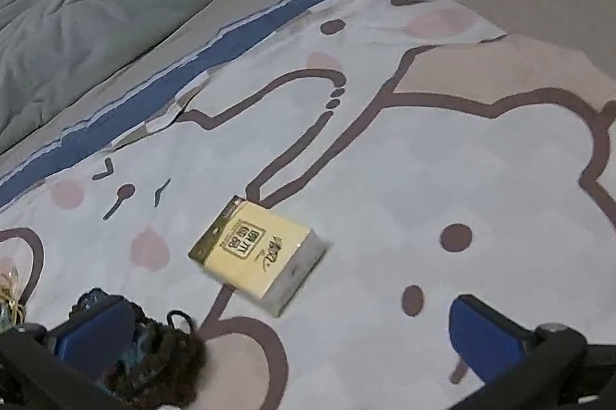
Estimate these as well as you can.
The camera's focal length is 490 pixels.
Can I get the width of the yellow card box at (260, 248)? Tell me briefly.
Best guess: 5.1 centimeters.
